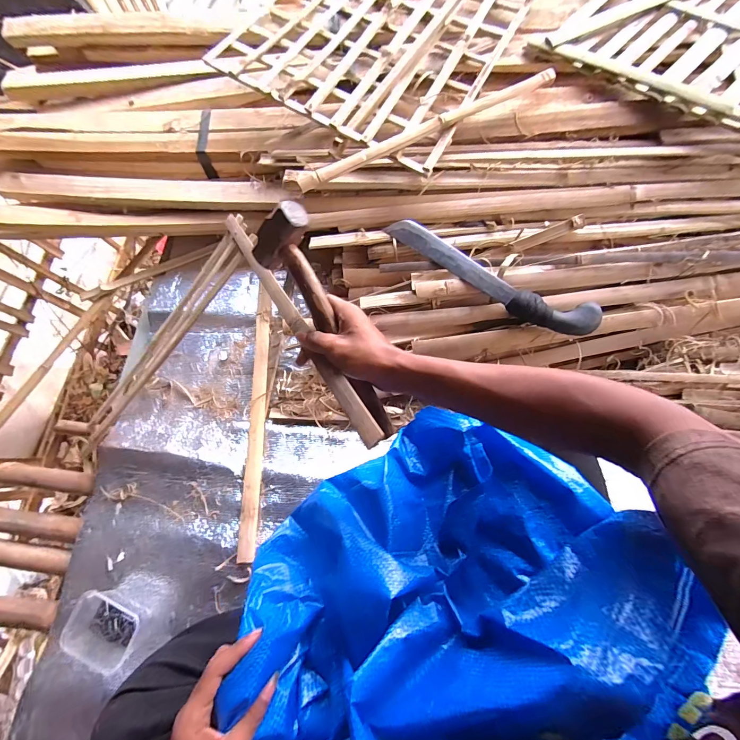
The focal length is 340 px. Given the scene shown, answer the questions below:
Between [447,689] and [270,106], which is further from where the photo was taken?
[270,106]

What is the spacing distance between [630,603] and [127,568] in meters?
0.685

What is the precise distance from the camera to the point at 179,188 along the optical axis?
74.5 centimetres

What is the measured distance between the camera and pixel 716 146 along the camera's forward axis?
58.1cm

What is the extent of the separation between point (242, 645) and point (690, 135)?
0.976m

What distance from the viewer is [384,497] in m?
0.416

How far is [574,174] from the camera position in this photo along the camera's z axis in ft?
2.006

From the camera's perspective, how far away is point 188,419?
667 millimetres

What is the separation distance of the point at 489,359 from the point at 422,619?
412 mm

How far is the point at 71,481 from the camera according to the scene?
62.8 centimetres

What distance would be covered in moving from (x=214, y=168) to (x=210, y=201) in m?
0.093

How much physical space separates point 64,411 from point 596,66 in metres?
1.700

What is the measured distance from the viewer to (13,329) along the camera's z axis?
1.023 meters

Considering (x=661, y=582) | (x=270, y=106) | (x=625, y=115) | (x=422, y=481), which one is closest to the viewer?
(x=661, y=582)

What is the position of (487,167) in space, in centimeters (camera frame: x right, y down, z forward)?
(21.7, -37.6, 63.4)

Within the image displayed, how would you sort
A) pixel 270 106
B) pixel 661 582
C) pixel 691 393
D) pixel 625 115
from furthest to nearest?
pixel 270 106
pixel 625 115
pixel 691 393
pixel 661 582

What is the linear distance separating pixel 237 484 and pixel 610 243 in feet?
2.538

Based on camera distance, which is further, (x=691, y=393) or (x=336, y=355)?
(x=691, y=393)

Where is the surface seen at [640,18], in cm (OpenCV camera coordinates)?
(50.9, -65.9, 64.2)

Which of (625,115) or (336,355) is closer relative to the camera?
(336,355)

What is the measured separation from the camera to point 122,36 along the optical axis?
2.559 feet

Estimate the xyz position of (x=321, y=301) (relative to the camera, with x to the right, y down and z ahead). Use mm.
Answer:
(-53, -75, 376)

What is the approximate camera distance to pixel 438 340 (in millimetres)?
606
